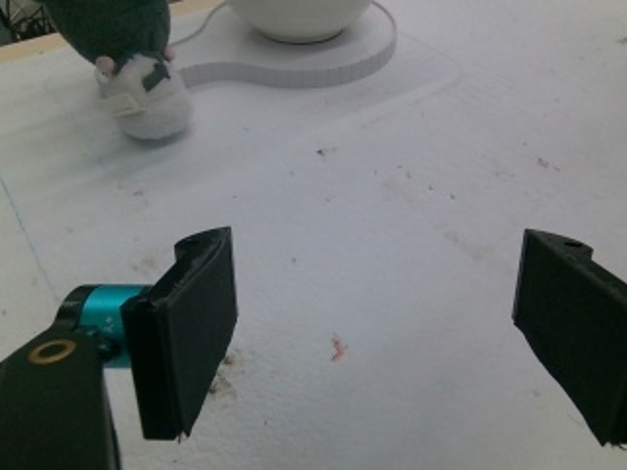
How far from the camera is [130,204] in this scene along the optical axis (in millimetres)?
248

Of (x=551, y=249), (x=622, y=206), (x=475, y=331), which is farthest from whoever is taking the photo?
(x=622, y=206)

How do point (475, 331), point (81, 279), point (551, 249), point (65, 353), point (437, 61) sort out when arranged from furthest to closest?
point (437, 61) > point (81, 279) > point (475, 331) > point (551, 249) > point (65, 353)

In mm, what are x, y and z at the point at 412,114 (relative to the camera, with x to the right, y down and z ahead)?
(72, -87, 305)

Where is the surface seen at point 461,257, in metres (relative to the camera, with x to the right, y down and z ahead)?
(0.079, 0.012, 0.222)

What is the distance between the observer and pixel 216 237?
100mm

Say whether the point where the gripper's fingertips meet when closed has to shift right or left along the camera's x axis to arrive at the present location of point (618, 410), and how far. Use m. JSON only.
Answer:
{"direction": "right", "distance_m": 0.036}

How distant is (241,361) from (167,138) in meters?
0.170

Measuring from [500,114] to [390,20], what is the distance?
141 mm

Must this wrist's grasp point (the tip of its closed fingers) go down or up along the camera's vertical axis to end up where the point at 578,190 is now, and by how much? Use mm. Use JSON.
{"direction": "up", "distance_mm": 35}

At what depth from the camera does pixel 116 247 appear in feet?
0.748

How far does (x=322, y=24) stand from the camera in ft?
1.049

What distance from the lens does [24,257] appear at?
0.737 feet

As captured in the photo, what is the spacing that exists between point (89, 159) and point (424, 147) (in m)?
0.216

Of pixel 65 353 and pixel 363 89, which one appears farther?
pixel 363 89

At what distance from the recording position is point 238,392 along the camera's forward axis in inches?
7.03

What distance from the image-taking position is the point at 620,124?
0.979 ft

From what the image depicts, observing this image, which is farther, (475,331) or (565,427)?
(475,331)

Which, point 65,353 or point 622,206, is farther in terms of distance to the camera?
point 622,206

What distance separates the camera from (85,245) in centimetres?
22.9

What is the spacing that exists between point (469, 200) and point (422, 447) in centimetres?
14.4

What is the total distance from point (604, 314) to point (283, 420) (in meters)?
0.132

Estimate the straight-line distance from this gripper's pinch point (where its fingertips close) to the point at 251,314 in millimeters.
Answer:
104

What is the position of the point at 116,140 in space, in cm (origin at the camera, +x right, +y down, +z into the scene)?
(-13.0, -6.3, 28.7)

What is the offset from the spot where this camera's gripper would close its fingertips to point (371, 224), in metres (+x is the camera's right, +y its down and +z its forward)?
(0.017, -0.013, 0.125)

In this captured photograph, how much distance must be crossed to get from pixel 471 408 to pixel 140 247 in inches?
7.01

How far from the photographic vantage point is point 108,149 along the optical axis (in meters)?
0.280
